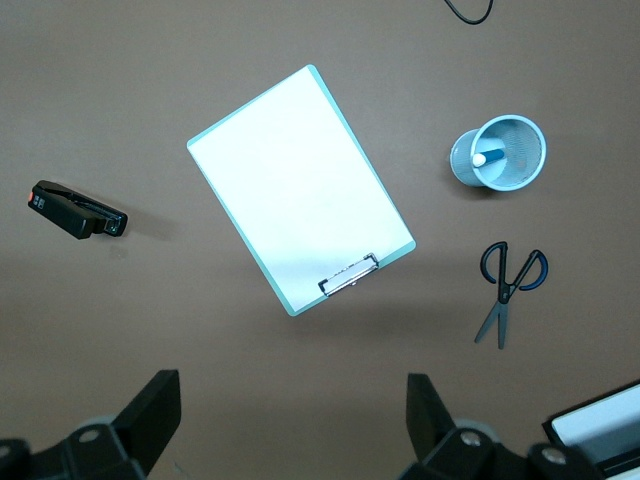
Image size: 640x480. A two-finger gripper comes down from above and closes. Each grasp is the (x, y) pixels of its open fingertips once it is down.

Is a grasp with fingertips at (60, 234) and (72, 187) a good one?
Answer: Yes

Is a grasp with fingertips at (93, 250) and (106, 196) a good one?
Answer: No

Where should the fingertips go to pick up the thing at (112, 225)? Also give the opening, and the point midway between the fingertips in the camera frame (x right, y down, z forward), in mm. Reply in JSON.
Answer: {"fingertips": [[65, 240], [78, 187]], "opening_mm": 81, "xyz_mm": [-357, -40, 547]}

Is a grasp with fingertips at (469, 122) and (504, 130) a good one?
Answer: No

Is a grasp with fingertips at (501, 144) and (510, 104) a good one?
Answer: Yes

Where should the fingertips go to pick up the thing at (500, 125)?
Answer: [[469, 191], [493, 169]]

